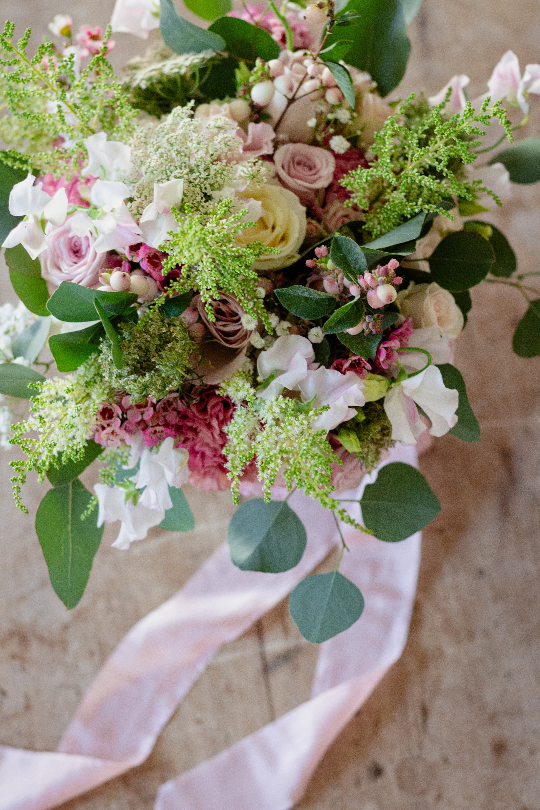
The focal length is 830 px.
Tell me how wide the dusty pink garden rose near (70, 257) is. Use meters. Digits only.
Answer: 0.041
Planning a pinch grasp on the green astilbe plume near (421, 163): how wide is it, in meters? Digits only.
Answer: 0.067
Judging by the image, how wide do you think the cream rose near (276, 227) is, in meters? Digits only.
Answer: 0.047
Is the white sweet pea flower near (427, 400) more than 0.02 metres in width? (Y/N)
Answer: Y
